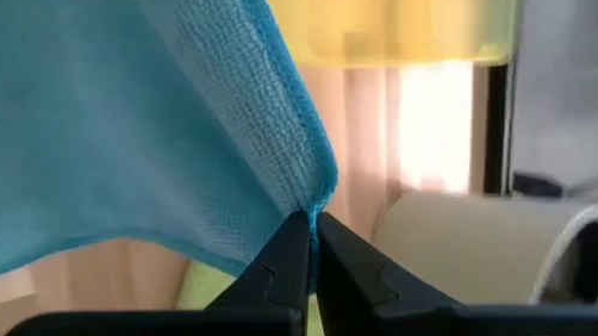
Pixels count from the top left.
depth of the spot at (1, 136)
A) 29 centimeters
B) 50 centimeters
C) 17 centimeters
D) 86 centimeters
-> C) 17 centimeters
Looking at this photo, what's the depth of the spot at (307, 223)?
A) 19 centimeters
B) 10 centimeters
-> B) 10 centimeters
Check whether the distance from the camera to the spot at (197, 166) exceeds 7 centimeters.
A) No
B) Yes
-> B) Yes
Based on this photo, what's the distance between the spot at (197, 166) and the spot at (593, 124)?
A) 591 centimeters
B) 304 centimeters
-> B) 304 centimeters
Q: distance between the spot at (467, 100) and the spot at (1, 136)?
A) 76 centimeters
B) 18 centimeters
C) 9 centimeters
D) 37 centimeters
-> D) 37 centimeters
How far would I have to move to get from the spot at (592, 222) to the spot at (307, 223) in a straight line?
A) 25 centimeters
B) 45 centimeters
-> A) 25 centimeters
